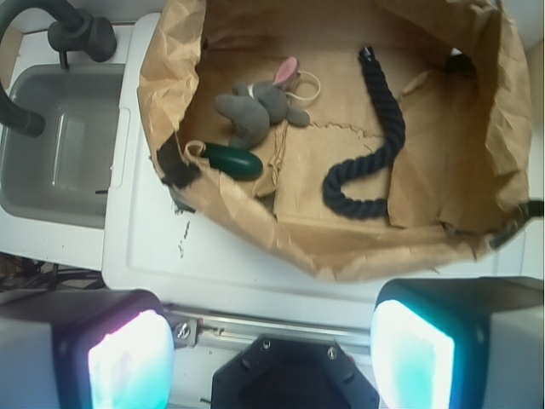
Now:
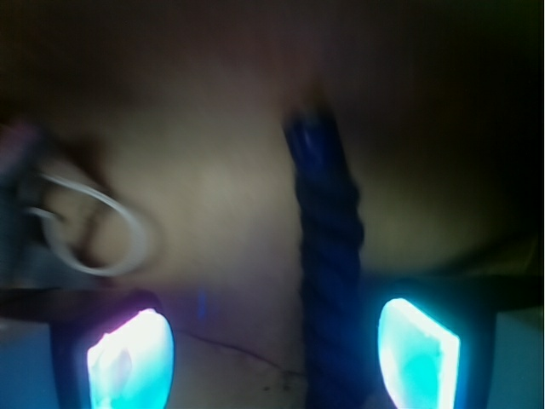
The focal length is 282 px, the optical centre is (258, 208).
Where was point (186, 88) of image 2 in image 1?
[310, 41]
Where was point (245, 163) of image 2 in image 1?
[330, 62]
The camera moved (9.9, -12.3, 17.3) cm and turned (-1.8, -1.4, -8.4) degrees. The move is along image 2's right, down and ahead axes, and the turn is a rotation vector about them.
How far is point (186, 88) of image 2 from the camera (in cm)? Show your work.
Same point in image 1: (310, 41)
Lens distortion: too large to triangulate
Depth by eye ~ 8.0 cm
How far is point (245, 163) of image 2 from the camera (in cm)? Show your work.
Same point in image 1: (330, 62)
Lens distortion: small
Corrected for the turn = (330, 62) rotated by (1.8, 1.4, 8.4) degrees = (360, 62)
Shift in x = 360 - 245 = 115 px
Pixels from centre = 360 - 258 = 102 px
Depth = (focal length * move right - pixels from centre * move ahead) / shift = (282 * 9.9 - 102 * 17.3) / 115 = (2791.8 - 1764.6) / 115 = 1027.2 / 115 = 8.9 cm
